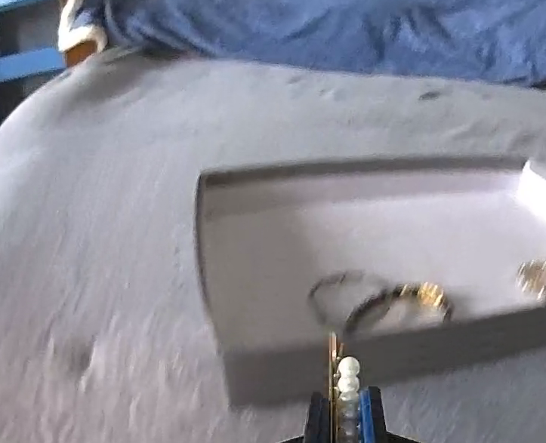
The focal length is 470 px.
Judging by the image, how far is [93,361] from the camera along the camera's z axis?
0.227 metres

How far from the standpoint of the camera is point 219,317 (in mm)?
252

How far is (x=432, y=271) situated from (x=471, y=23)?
94.2cm

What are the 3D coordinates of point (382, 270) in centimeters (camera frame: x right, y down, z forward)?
(6.9, 3.1, 28.9)

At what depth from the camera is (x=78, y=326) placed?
0.251 m

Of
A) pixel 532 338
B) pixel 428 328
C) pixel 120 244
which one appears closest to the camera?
pixel 428 328

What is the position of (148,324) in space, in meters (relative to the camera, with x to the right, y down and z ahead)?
(-0.071, 0.056, 0.251)

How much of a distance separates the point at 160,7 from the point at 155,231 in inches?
32.31

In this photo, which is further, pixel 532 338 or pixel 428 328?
pixel 532 338

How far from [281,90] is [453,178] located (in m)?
0.409

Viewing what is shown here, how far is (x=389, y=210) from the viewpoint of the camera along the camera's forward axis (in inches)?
14.00

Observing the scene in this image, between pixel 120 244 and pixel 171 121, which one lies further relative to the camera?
pixel 171 121

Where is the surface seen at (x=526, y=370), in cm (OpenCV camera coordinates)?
(13.1, 7.5, 20.6)

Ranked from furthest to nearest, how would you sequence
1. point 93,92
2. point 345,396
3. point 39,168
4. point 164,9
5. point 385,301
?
1. point 164,9
2. point 93,92
3. point 39,168
4. point 385,301
5. point 345,396

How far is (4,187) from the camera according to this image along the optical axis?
1.330 feet

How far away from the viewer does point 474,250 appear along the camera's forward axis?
307 mm

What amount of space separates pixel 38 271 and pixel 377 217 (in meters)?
0.250

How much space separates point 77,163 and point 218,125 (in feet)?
0.591

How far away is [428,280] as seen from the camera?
0.279 meters

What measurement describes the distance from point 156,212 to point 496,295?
10.19 inches

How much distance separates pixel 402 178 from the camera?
369mm

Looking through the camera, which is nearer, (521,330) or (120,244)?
(521,330)

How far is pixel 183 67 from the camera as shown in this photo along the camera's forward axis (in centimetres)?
90.5
